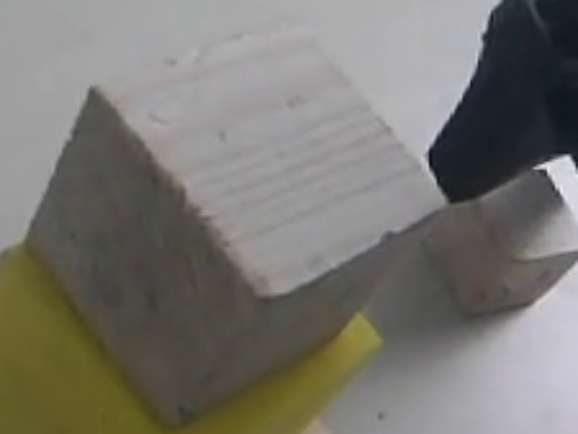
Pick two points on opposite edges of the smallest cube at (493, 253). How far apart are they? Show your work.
Physical size ≈ 5.2 cm
Edges: (445, 280), (569, 213)
Size in the image = √((569 − 445)² + (280 − 213)²) = 141 px
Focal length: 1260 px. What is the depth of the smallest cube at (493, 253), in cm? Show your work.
Distance = focal length × physical size ÷ size in the image = 1260 × 5.2 ÷ 141 = 46.5 cm
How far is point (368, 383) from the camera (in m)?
0.447
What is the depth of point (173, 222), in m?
0.215
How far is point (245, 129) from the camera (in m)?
0.224
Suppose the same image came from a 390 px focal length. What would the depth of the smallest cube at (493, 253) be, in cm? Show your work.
Distance = focal length × physical size ÷ size in the image = 390 × 5.2 ÷ 141 = 14.4 cm
